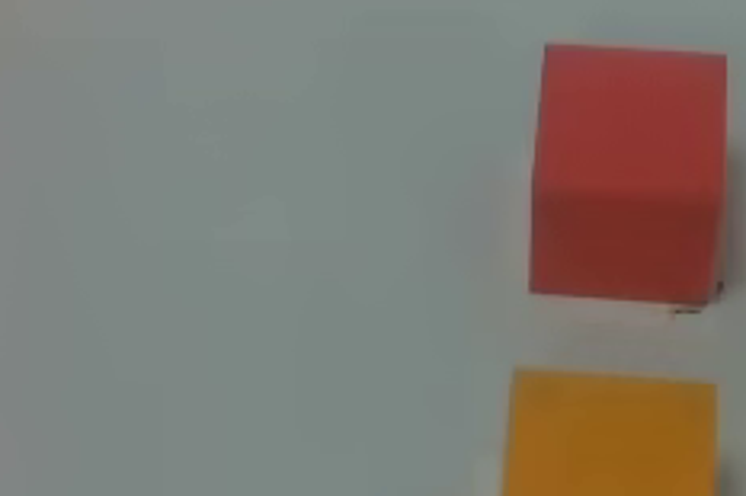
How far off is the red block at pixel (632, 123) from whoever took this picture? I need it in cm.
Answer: 41.7
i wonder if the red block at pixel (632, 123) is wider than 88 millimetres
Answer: No
